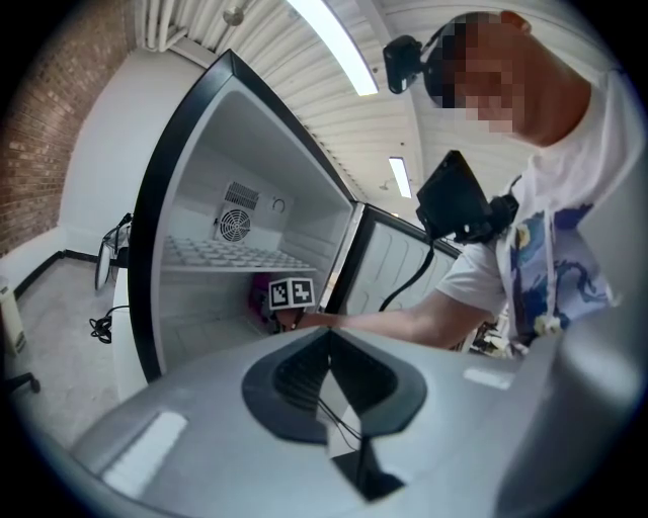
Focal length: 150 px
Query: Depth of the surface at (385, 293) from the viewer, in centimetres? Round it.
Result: 39 cm
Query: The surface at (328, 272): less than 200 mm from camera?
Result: no
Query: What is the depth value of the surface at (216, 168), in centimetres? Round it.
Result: 23 cm
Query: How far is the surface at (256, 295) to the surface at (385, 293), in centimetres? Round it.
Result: 35 cm
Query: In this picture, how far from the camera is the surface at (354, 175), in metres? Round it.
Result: 3.24 m
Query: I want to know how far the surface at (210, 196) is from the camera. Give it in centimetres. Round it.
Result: 24 cm
